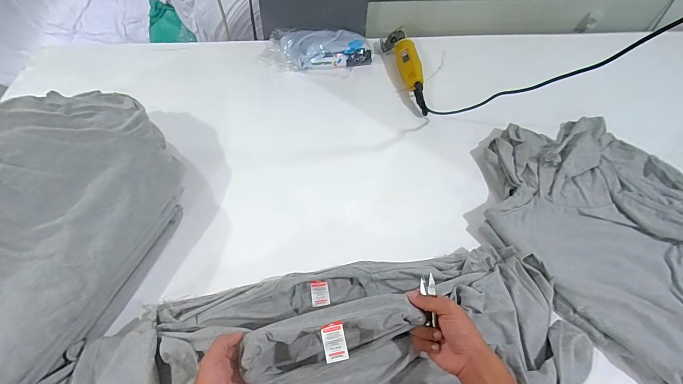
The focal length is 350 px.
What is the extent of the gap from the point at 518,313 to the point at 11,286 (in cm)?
78.2

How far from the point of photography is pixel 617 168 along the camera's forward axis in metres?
0.749

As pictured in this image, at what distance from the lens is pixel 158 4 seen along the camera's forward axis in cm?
196.9

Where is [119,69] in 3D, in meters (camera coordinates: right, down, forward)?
(-0.591, -0.325, 0.918)

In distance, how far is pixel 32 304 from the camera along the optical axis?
494 millimetres

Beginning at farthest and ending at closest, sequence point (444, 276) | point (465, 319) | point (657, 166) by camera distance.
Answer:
1. point (657, 166)
2. point (444, 276)
3. point (465, 319)

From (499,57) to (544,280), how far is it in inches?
30.23

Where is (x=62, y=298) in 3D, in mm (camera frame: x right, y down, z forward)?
(-409, 156, 507)

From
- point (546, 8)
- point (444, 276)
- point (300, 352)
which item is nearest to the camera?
point (300, 352)

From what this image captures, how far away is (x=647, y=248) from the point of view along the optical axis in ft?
2.148

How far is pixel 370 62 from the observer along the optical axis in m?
1.024

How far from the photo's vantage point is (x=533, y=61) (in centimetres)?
105.5

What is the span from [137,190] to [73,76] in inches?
21.55

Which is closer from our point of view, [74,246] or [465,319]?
[465,319]

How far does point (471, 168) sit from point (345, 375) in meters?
0.556

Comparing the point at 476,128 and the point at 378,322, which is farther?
the point at 476,128

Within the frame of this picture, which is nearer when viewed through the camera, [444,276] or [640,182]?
[444,276]

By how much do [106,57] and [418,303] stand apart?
1008mm

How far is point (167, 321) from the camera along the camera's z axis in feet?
1.793

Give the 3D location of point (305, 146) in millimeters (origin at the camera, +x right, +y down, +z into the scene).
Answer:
(-88, -110, 831)

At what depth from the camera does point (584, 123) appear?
36.40 inches

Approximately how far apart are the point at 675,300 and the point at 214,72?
44.51 inches

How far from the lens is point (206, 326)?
54.1 centimetres
